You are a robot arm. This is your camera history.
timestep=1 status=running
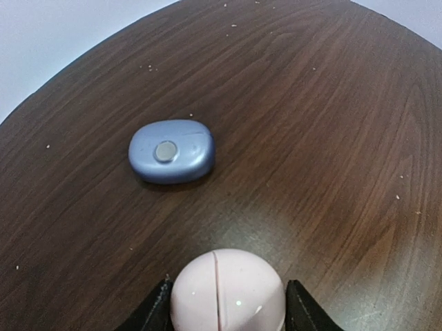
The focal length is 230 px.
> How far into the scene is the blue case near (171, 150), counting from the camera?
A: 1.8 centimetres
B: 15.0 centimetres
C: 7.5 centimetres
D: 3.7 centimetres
B
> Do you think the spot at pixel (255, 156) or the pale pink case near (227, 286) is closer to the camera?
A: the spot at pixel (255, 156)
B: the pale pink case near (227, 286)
B
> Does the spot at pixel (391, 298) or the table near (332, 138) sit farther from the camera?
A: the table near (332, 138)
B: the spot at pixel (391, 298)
A
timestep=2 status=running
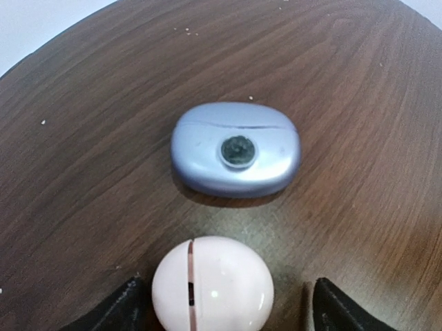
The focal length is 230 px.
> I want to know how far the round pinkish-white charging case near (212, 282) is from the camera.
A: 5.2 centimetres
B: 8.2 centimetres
B
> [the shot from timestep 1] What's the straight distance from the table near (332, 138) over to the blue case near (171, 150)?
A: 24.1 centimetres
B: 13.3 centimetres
B
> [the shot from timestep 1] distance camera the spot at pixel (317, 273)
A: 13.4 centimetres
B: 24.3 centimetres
A
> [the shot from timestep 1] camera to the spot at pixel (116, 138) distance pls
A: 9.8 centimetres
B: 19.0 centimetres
B
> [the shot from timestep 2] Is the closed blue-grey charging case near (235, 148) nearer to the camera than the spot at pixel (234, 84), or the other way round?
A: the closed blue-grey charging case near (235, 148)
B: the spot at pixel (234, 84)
A
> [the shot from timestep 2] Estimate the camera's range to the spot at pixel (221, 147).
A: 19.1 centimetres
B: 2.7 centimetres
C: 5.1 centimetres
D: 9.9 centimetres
D
